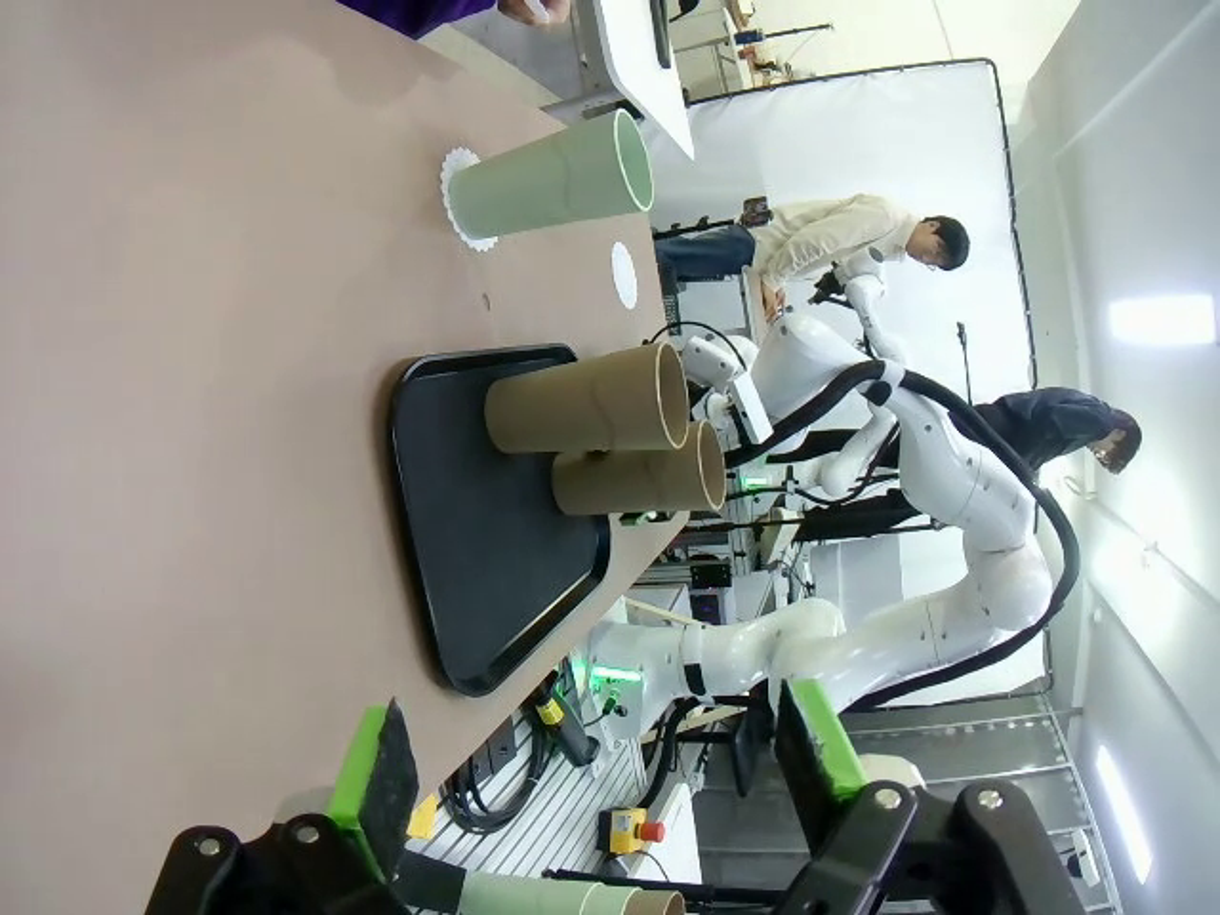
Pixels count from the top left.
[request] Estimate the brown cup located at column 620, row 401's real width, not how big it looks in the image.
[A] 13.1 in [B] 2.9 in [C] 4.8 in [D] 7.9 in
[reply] [B]
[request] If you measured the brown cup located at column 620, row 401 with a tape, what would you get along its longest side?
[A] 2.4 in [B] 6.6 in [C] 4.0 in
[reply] [B]
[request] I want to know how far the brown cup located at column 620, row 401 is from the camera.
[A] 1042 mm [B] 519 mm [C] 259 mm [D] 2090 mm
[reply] [B]
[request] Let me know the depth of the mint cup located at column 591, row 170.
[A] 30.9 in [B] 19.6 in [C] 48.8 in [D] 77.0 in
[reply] [B]
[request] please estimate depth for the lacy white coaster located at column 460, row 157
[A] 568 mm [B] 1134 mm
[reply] [A]
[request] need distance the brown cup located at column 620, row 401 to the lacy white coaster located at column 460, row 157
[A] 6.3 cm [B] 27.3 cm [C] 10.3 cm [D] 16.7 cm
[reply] [B]
